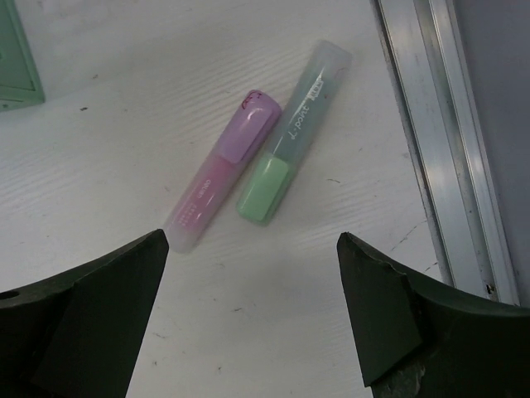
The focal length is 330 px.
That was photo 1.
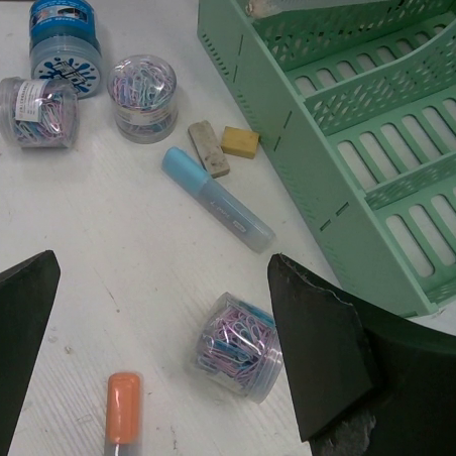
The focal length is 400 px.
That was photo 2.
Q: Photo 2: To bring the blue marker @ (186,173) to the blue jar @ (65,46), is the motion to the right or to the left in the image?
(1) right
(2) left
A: (2)
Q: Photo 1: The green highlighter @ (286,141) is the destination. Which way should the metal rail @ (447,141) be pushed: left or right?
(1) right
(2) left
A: (2)
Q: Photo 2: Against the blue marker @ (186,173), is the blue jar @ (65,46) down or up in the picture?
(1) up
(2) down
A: (1)
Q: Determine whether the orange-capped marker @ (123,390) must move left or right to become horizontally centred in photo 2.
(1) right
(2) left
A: (1)
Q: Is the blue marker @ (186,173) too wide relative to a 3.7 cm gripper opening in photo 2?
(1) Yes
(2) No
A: (2)
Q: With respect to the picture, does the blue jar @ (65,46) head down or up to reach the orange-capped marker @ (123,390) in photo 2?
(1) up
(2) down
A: (2)
